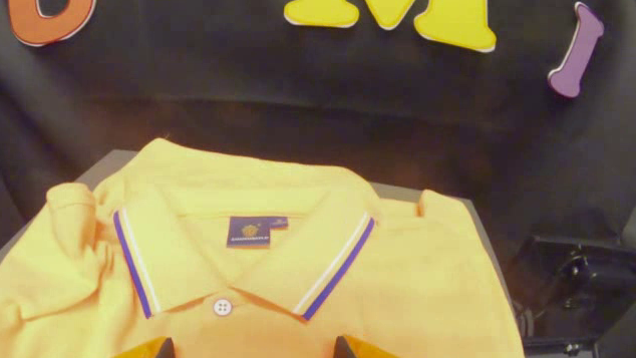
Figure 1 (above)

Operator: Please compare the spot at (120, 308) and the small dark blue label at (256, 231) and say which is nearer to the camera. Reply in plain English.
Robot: Going with the spot at (120, 308).
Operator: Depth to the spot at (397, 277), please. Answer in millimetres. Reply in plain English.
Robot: Close to 179 mm.
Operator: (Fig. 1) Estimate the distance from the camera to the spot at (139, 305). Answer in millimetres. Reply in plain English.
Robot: Looks like 141 mm.
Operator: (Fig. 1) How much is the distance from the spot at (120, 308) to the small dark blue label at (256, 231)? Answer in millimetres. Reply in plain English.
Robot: Best guess: 100 mm.
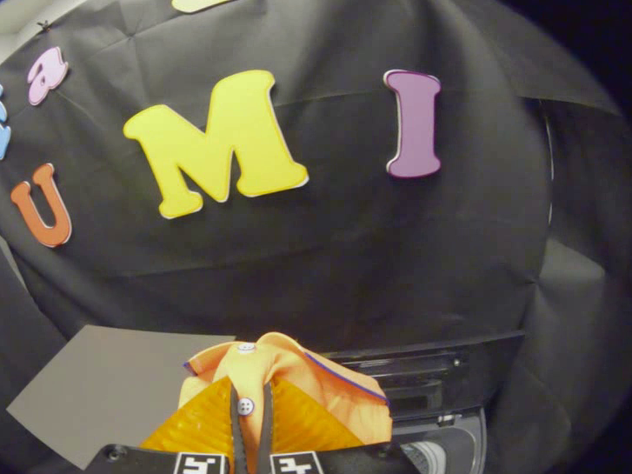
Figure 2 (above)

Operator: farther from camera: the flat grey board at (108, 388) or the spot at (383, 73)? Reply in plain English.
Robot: The spot at (383, 73), by depth.
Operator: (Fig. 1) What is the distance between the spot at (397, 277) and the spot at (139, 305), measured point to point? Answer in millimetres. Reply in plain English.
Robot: Looks like 149 mm.
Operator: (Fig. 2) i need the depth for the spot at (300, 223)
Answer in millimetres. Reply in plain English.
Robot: Roughly 578 mm from the viewpoint.
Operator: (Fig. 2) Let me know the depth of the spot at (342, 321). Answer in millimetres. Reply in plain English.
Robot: I'd estimate 709 mm.
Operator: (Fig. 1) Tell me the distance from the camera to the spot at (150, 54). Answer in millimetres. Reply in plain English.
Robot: The spot at (150, 54) sits about 495 mm away.
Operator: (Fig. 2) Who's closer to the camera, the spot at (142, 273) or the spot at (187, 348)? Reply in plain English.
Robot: The spot at (187, 348), by the look of it.
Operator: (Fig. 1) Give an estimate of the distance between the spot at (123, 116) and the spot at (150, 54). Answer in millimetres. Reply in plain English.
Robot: Somewhere around 169 mm.
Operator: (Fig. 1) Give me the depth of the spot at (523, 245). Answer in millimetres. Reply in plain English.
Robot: Its depth is about 721 mm.
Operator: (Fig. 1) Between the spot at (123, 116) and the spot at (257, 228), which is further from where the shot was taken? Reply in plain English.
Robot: I think the spot at (123, 116).
